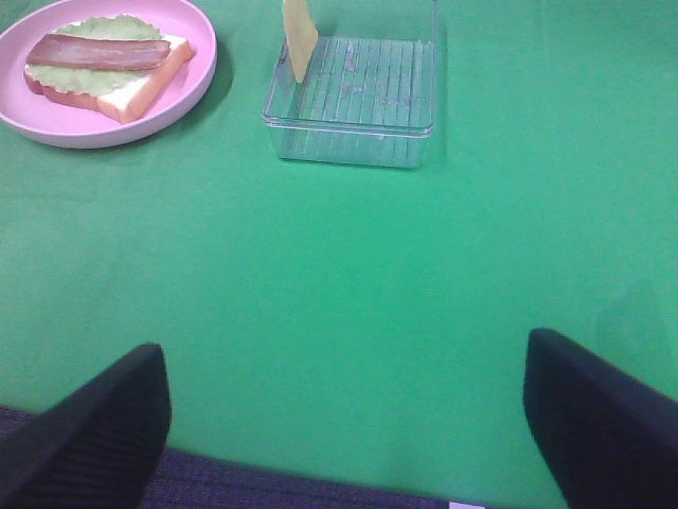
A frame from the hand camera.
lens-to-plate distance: 49.7 centimetres
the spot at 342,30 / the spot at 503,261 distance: 30.4 centimetres
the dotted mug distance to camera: no dotted mug in view
